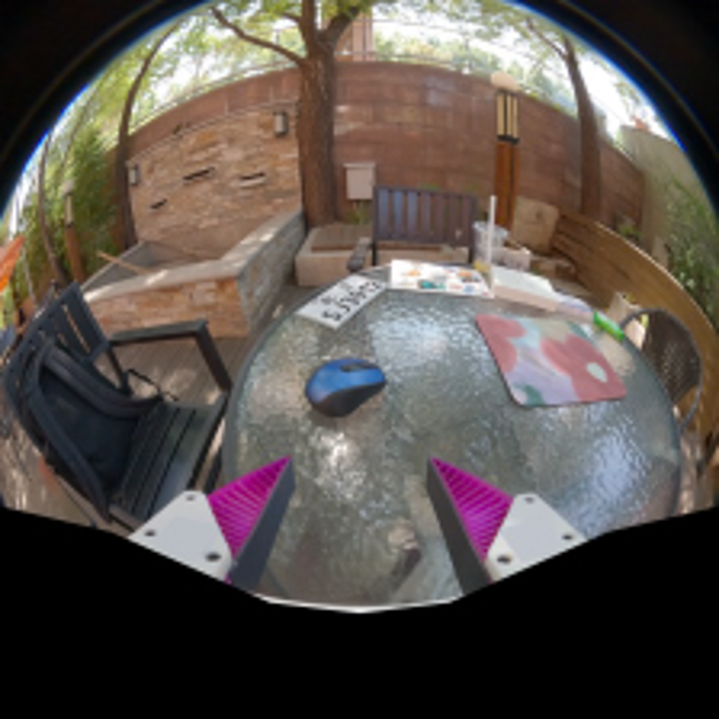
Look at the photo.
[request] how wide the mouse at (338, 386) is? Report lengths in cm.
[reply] roughly 5.1 cm
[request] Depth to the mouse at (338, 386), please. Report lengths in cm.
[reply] Maybe 28.7 cm.
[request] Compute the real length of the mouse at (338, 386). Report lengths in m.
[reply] Roughly 0.078 m at its longest.
